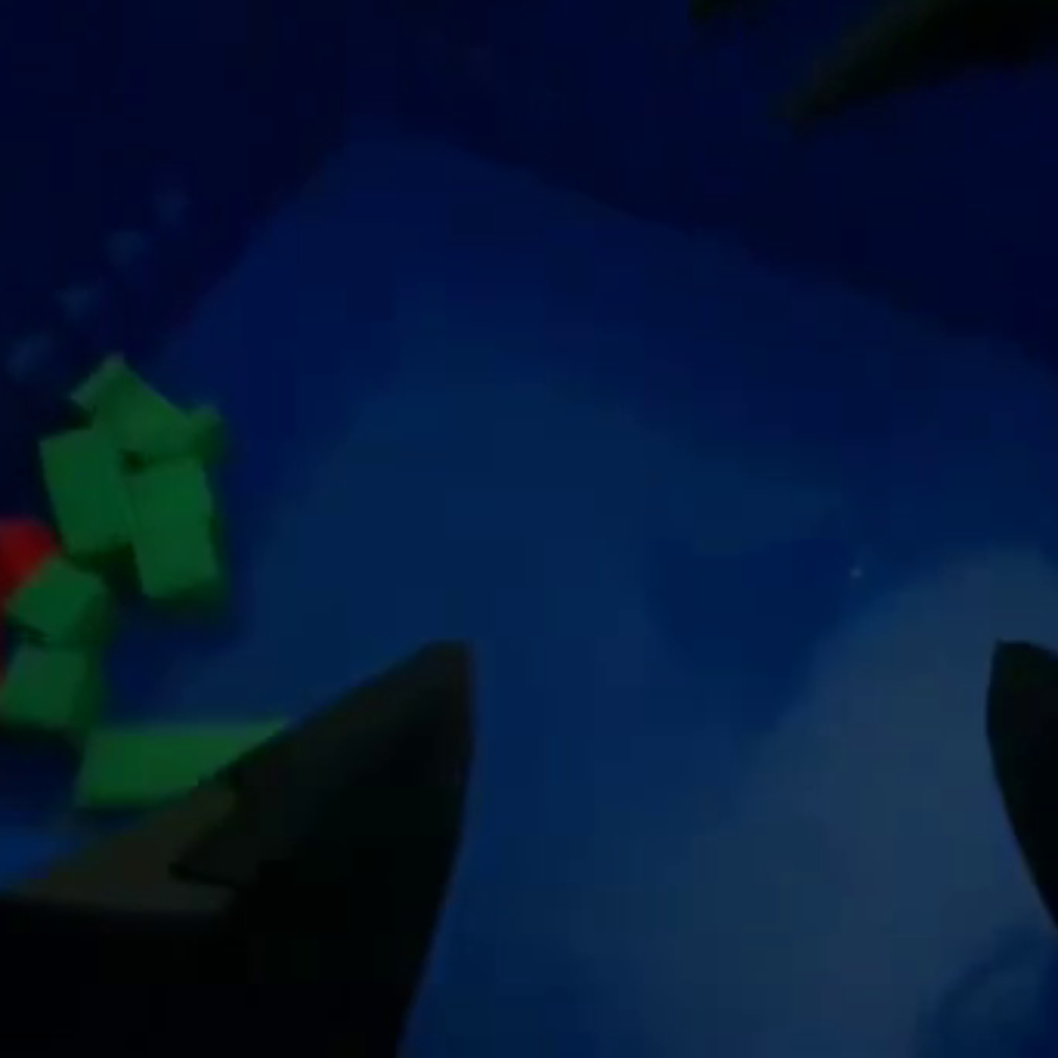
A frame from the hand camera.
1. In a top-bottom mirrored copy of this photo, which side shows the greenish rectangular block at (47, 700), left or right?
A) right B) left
B
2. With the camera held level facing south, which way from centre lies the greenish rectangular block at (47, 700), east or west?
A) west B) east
B
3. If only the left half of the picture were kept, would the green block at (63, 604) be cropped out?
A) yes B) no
B
